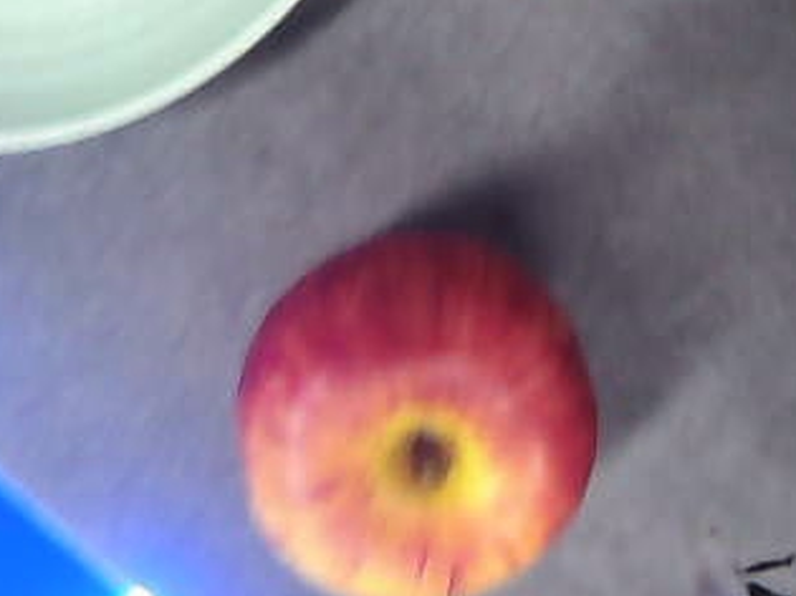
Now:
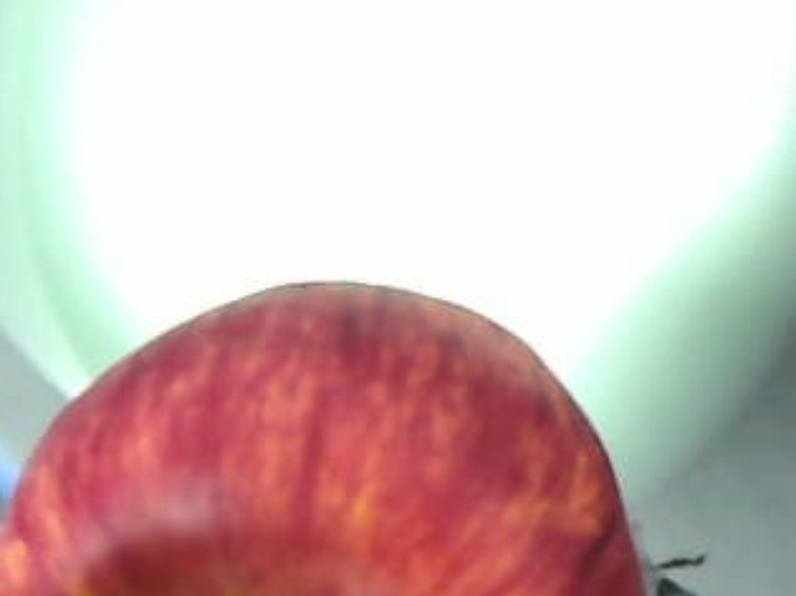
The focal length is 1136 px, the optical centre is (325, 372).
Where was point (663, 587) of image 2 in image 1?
on the gripper
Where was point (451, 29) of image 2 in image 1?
out of view
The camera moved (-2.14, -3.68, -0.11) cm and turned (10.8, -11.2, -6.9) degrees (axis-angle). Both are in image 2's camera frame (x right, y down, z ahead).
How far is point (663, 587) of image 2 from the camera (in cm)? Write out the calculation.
Match in image 1: it moves with the camera, so can't triangulate
Depth ≈ 12.7 cm
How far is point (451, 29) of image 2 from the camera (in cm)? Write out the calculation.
Match in image 1: out of view, so can't triangulate
Depth ≈ 26.6 cm
